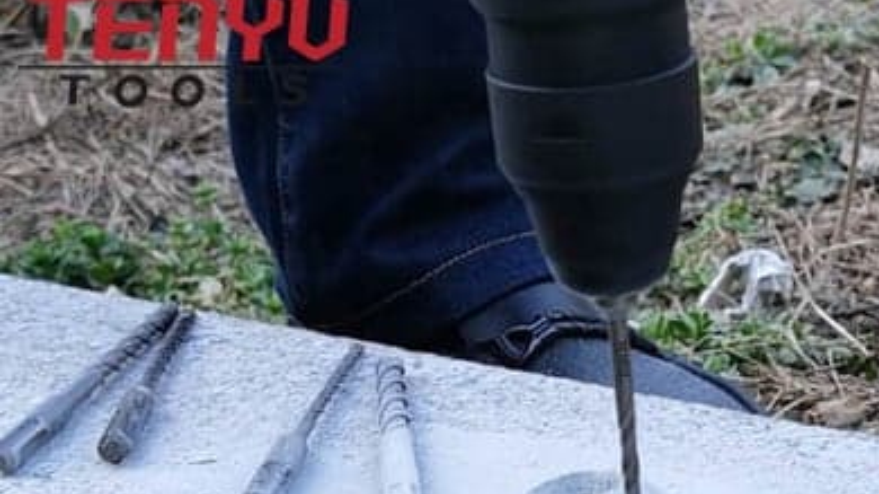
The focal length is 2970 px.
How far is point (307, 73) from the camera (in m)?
1.069
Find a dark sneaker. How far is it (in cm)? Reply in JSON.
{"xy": [584, 348], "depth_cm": 102.3}
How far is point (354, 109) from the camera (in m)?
1.071
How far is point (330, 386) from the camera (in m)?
0.930
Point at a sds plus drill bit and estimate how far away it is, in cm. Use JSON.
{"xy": [627, 434], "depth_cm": 79.1}
